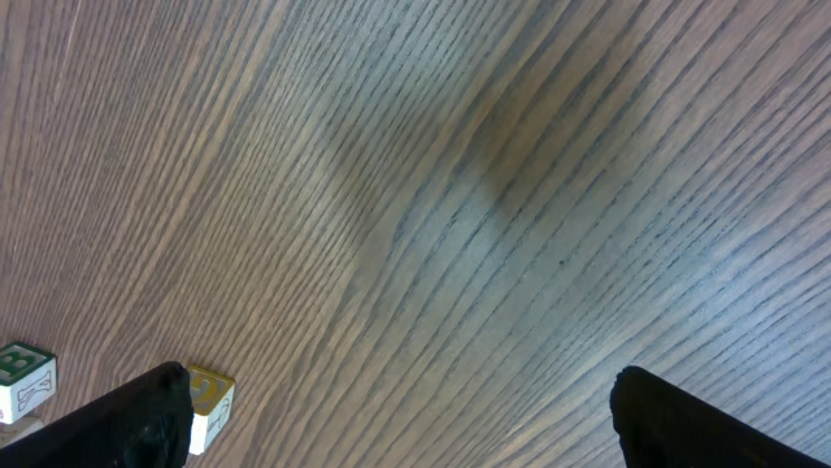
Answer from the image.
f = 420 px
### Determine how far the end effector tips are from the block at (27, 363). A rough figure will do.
29 cm

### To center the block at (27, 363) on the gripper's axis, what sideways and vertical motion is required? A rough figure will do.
24 cm to the left and 11 cm down

